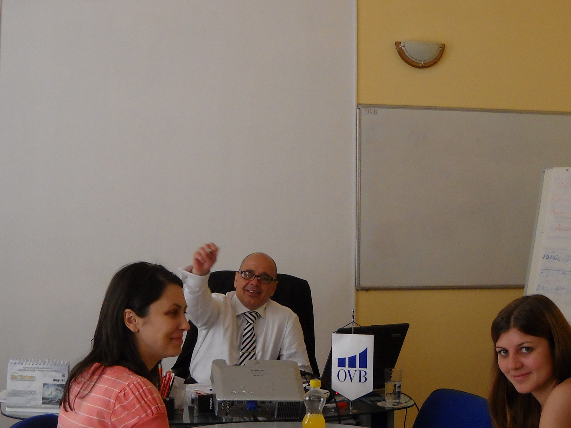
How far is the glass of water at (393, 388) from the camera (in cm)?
375.0
